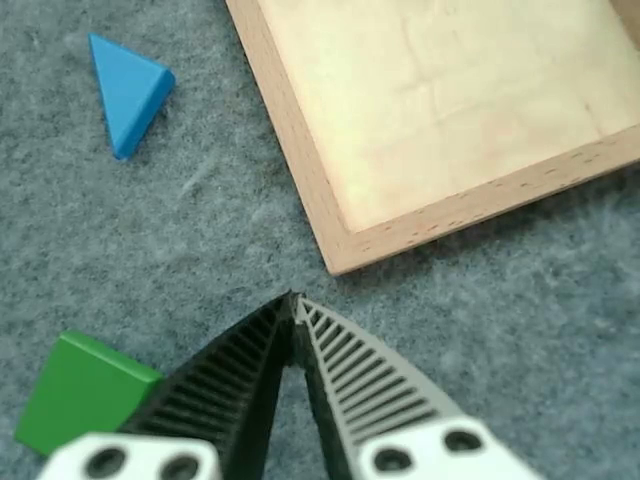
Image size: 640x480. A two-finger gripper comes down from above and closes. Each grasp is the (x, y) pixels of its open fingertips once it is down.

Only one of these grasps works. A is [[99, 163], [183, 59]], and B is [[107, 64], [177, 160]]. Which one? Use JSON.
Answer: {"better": "A", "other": "finger_hits_object"}

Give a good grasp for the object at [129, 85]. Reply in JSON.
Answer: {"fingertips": [[92, 26], [150, 175]]}

